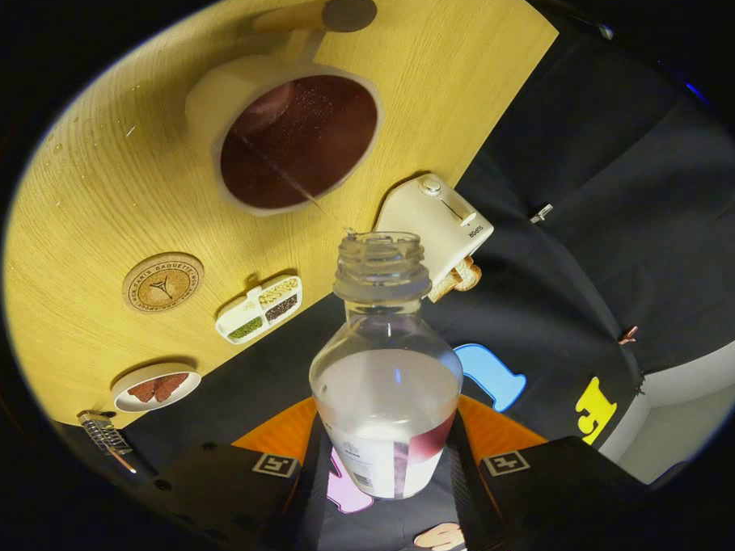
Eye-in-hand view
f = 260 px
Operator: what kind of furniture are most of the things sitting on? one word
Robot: table
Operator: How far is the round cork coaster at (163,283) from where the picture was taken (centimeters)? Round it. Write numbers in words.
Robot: twenty-one centimetres
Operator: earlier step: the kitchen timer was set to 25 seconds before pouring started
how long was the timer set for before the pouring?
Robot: it was set to 25 seconds.
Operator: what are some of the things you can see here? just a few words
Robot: bottle, pot, toaster, coaster, divided tray, bowl
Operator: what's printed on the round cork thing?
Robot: a dark tower design with lettering around it
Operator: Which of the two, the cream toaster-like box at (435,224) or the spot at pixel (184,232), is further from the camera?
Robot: the cream toaster-like box at (435,224)
